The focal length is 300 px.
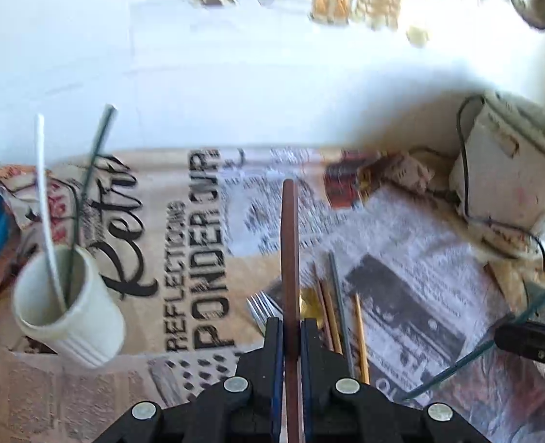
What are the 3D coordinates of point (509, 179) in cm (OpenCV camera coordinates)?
(33.3, -7.1, 32.4)

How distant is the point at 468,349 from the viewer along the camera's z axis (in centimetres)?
27.6

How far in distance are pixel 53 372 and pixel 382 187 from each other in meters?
0.531

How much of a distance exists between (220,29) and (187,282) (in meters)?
0.302

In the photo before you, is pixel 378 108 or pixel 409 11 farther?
pixel 378 108

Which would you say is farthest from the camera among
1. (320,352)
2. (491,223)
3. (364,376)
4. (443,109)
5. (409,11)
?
(443,109)

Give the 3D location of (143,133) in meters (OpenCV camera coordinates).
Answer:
(-0.183, -0.127, 0.383)

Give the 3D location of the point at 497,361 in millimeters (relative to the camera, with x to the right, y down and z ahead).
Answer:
(280, 168, 262)

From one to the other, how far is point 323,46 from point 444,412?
0.404 m

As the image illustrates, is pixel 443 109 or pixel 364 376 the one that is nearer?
pixel 364 376

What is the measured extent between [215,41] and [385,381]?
1.407ft

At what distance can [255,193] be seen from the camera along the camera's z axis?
0.430 meters

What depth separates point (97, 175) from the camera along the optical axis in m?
0.384

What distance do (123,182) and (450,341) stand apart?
0.493 meters

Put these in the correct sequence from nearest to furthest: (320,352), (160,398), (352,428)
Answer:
(352,428)
(320,352)
(160,398)

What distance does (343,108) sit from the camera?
16.48 inches

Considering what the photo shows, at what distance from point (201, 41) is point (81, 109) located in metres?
0.185

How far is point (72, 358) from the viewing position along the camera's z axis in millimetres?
208

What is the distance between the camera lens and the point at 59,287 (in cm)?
21.9

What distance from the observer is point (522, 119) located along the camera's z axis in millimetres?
286

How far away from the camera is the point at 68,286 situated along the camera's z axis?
0.222 metres

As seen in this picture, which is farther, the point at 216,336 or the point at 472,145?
the point at 472,145

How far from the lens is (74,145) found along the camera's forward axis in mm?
359
